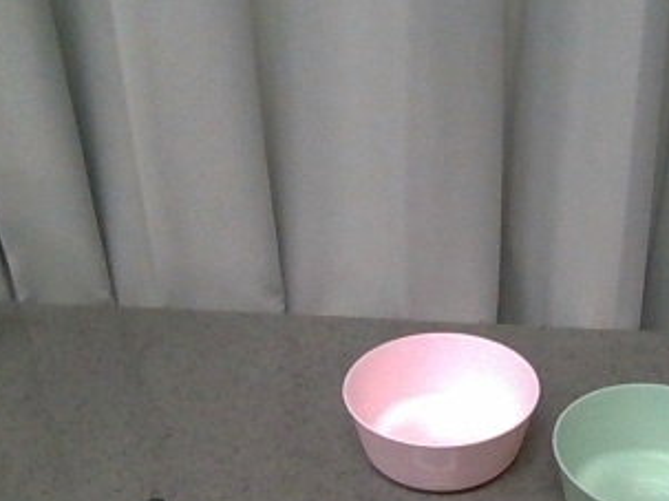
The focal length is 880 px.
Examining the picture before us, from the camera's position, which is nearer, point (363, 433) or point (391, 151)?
point (363, 433)

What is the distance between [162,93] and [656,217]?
0.371 metres

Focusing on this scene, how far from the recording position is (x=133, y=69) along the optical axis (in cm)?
61.9

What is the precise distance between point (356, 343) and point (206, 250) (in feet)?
0.450

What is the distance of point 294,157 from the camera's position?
2.164ft

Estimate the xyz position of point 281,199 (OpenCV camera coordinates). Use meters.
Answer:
(-0.038, -0.037, 0.681)

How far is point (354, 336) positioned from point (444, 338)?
0.108 m

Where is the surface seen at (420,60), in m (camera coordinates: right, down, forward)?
(0.058, -0.124, 0.589)

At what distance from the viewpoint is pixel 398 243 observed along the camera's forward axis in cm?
66.5

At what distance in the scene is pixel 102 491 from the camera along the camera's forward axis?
0.533 metres

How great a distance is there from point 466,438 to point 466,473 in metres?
0.059

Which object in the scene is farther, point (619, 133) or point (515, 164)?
point (515, 164)

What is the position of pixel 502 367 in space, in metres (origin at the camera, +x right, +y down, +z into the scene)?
(0.109, 0.076, 0.561)

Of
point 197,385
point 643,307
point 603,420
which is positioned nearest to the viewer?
point 603,420

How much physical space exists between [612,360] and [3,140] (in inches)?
18.30

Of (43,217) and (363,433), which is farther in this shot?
(43,217)

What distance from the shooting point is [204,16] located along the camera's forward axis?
1.962ft

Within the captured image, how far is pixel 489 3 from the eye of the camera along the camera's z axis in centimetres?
57.9

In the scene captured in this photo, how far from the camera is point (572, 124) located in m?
0.607

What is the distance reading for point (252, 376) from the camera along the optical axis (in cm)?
63.2

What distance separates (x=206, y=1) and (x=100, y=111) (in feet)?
0.429

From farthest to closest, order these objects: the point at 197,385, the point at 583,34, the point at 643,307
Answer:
the point at 643,307 > the point at 197,385 > the point at 583,34

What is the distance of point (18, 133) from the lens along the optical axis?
2.160 feet
